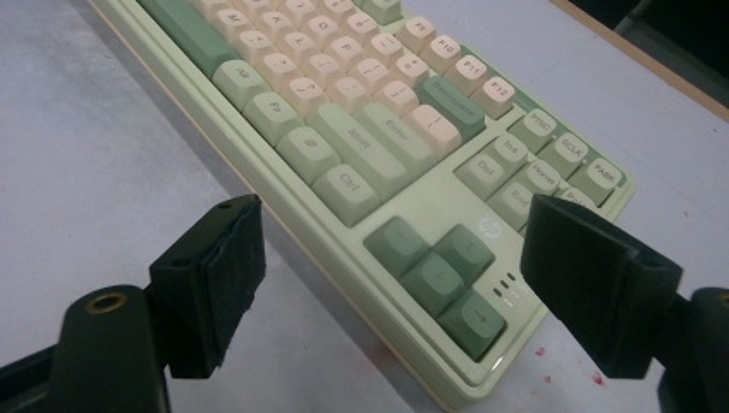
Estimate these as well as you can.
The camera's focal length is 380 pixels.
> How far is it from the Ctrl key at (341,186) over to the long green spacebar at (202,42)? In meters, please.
Roughly 0.10 meters.
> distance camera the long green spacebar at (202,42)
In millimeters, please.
Approximately 168 millimeters.
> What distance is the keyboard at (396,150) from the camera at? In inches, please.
About 6 inches from the camera.
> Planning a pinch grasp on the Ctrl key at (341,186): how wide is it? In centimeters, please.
About 2 centimeters, judging by the image.
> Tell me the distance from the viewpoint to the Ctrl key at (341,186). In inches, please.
Its depth is about 6 inches.
